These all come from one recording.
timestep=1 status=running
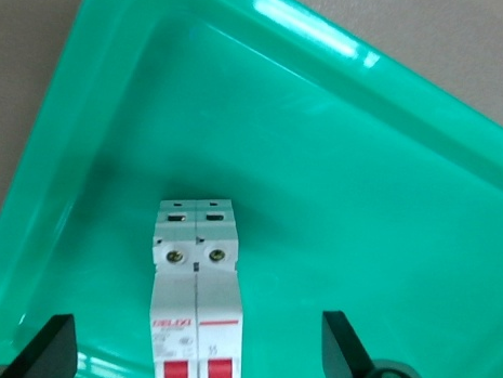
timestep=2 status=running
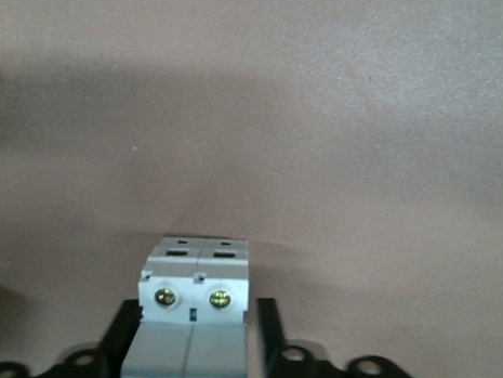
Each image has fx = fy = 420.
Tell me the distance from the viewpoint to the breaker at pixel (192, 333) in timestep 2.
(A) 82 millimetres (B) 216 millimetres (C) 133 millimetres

C

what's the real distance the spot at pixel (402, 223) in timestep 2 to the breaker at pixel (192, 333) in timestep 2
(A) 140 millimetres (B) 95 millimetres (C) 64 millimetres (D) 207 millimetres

B

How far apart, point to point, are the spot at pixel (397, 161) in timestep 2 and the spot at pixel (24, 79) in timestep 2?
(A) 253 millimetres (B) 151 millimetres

B

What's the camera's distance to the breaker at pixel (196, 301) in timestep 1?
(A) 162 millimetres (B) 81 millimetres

A

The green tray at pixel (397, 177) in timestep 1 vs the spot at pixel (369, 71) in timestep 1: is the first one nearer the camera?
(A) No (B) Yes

A

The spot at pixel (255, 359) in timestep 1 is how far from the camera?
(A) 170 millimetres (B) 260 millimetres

B

